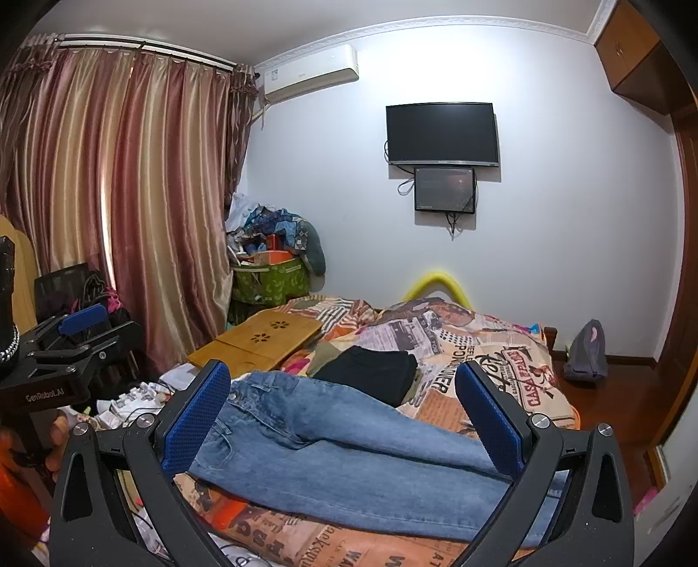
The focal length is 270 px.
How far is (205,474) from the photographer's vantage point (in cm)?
31.0

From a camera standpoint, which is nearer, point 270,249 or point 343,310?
point 343,310

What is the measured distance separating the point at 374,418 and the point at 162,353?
60.13 inches

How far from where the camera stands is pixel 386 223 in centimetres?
177.6

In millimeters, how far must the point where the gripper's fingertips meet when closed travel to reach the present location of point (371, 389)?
500

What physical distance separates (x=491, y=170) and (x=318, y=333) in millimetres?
1400

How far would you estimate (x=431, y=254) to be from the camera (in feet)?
5.568

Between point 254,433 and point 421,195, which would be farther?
point 421,195

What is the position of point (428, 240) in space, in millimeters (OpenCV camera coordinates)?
(571, -321, 1681)

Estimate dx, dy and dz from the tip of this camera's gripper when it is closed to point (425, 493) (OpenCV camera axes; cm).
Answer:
(11.2, 23.7, 14.2)

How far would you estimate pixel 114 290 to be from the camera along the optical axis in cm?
113.4

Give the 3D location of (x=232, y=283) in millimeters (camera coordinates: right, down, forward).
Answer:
(-814, -47, 1897)

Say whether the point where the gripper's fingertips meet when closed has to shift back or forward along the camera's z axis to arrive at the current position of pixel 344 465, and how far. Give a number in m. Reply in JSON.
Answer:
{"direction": "forward", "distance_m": 0.210}

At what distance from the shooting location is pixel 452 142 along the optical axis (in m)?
1.362

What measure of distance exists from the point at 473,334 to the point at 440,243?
94.8 centimetres

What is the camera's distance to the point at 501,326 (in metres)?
0.848

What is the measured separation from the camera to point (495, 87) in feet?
3.759

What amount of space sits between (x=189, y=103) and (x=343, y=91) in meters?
1.187

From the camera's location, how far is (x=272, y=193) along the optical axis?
2.116 meters

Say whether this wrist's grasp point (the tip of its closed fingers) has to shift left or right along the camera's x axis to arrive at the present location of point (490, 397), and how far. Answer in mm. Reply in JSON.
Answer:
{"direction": "right", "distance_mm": 54}

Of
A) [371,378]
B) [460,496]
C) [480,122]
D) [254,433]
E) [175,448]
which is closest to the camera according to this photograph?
[175,448]

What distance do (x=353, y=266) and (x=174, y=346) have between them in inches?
54.16

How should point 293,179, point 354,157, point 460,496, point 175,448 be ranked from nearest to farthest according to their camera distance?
point 175,448 → point 460,496 → point 354,157 → point 293,179

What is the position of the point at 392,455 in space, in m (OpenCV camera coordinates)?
(0.081, 0.262, 0.363)

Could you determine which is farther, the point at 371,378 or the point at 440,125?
the point at 440,125

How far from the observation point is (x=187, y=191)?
61.90 inches

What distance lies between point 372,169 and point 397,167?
7.05 inches
